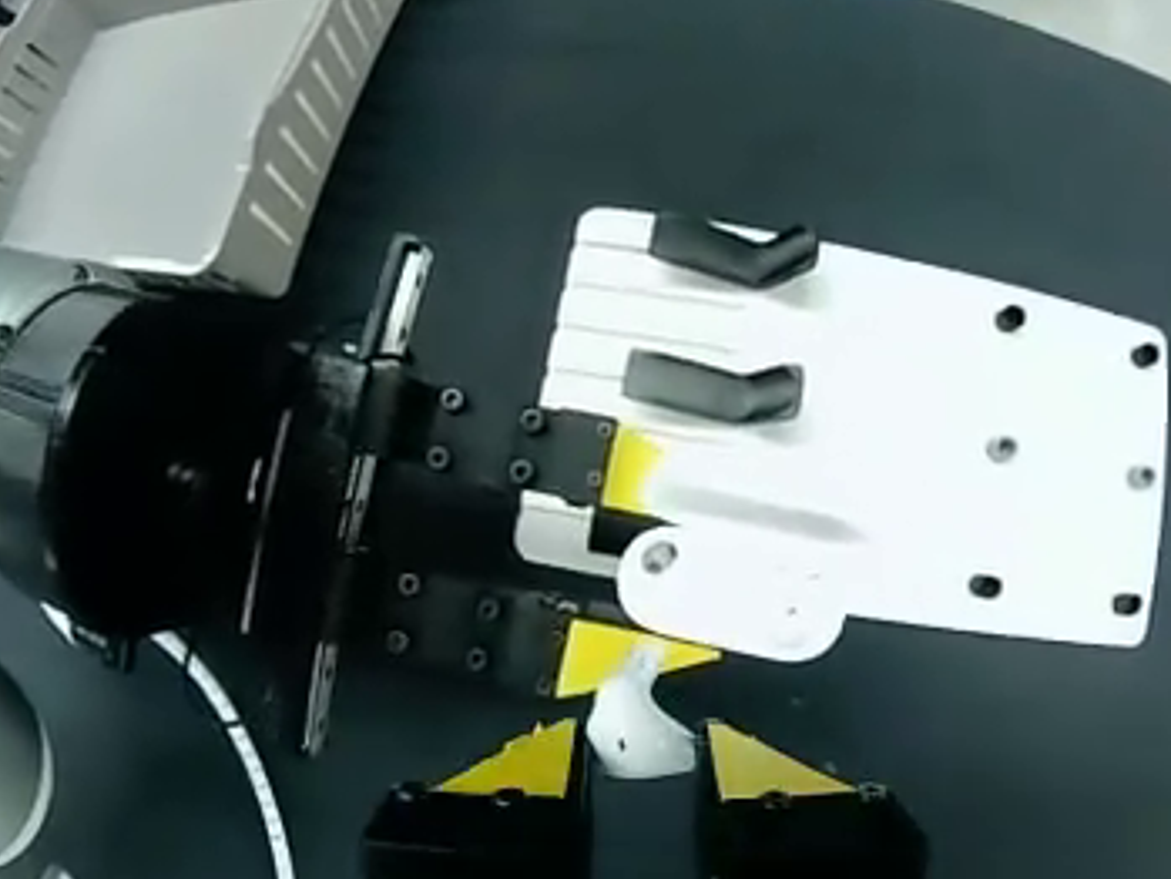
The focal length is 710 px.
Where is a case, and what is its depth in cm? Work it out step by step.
Position in the image: (733, 595)
Endpoints: (622, 566), (843, 621)
Size in pixels = √((843 − 622)² + (621 − 566)²) = 228 px
Actual size ≈ 5.0 cm
Depth = focal length × actual size / size in pixels = 710 × 5.0 / 228 = 15.6 cm
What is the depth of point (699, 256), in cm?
28.1
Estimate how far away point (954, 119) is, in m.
0.314
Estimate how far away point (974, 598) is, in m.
0.279
